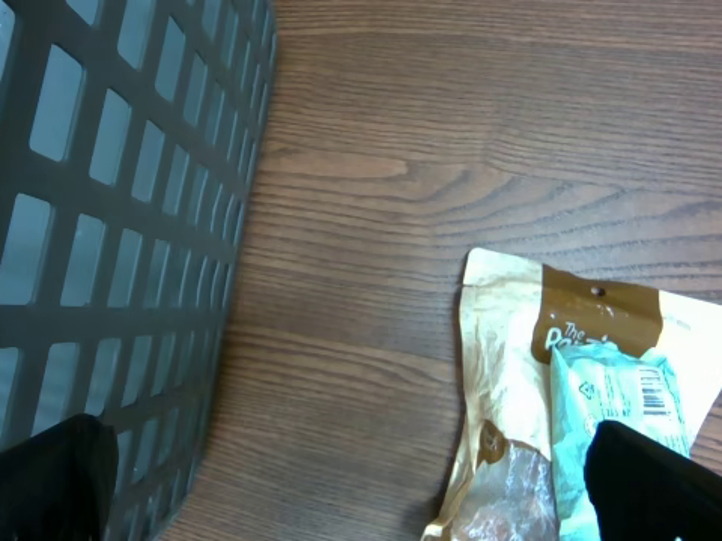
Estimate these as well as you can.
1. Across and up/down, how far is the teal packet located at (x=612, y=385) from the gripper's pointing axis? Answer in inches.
5.4 in right / 3.4 in down.
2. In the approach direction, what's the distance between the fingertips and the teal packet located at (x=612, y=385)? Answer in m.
Approximately 0.125 m.
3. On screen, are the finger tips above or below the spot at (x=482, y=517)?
Above.
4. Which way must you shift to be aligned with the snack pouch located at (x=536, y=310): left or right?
Right.
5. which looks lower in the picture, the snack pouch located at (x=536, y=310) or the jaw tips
The jaw tips.
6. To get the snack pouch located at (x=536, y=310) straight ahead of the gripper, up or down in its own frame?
Down.
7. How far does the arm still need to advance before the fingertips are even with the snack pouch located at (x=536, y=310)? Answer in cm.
Approximately 16.4 cm.
